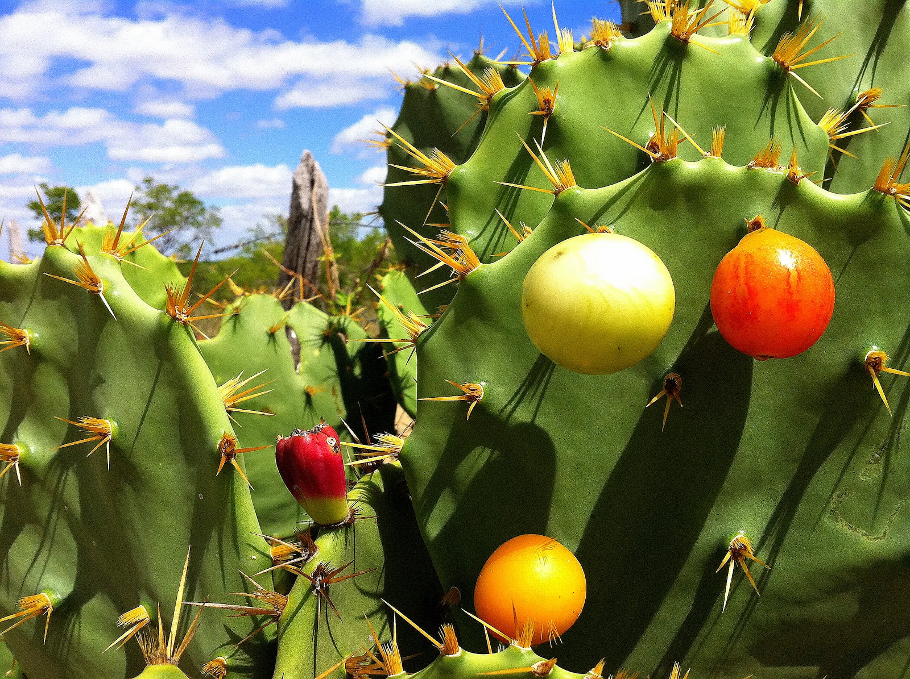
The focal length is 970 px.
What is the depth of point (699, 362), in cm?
34.8
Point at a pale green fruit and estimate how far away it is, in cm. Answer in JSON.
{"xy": [598, 304], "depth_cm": 30.1}
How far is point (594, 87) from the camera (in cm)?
40.9
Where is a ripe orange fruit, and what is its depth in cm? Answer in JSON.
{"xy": [772, 295], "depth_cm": 30.8}
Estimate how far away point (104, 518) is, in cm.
40.6
